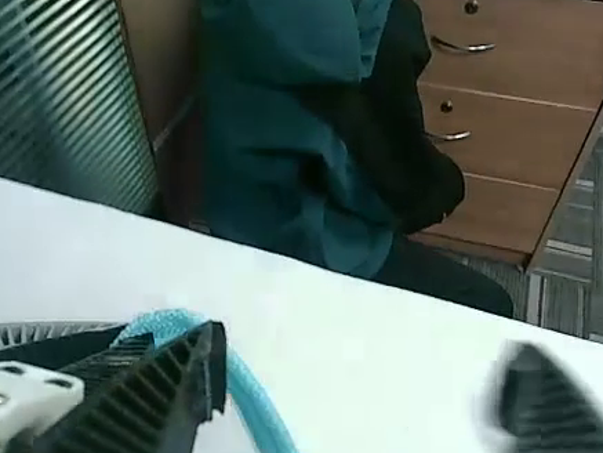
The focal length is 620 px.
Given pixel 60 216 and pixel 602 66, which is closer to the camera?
pixel 60 216

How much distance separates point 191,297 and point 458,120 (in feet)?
3.293

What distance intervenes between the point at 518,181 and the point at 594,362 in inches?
39.70

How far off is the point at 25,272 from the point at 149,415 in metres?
0.391

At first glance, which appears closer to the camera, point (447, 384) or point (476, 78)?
point (447, 384)

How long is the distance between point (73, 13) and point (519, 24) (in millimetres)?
763

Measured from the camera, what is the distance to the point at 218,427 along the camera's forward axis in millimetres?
366

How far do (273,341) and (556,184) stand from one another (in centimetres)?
108.3

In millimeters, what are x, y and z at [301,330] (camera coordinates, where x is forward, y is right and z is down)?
(420, 0, 71)

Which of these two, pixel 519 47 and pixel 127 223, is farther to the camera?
pixel 519 47

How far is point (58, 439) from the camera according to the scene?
3.47 inches

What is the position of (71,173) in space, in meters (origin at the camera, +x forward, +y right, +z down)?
(1.003, -0.377, -0.087)

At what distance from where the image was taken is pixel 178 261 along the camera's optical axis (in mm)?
462

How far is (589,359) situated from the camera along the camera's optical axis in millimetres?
409

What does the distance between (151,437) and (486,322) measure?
0.364 meters

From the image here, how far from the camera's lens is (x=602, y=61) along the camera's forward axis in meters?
1.138

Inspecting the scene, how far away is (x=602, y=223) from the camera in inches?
66.31

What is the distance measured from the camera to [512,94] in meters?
1.237

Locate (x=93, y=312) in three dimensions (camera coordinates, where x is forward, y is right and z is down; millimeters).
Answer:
(425, -145, 60)

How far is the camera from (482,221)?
4.825 ft

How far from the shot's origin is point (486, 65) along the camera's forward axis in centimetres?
122.1
